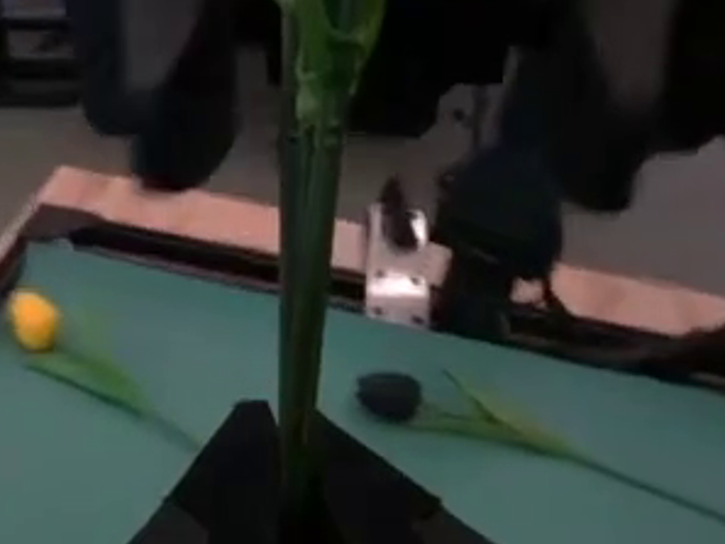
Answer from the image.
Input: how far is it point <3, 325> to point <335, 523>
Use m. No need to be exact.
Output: Roughly 0.55 m
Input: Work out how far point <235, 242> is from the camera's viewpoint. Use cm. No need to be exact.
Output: Roughly 71 cm
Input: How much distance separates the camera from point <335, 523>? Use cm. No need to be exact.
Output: Roughly 8 cm
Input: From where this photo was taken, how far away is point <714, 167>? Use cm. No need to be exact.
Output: Roughly 331 cm
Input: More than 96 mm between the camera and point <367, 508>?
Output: No
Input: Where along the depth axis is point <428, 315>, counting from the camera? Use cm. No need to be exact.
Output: Roughly 66 cm
